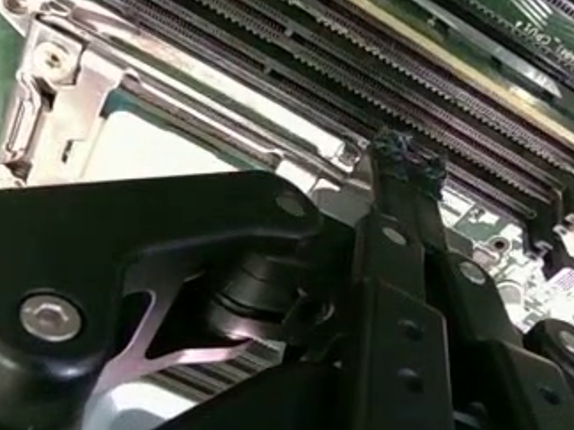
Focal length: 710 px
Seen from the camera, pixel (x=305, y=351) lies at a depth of 10.4 centimetres.
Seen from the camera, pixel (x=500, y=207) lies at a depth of 16.1 centimetres.
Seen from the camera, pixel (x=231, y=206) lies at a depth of 10.6 centimetres.
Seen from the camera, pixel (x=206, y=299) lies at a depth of 10.8 centimetres.
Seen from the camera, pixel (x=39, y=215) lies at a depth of 8.7 centimetres.
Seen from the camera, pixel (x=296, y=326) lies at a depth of 10.9 centimetres.
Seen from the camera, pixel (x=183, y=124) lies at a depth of 16.5 centimetres.
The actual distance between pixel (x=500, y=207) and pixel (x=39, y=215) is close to 10.9 centimetres.
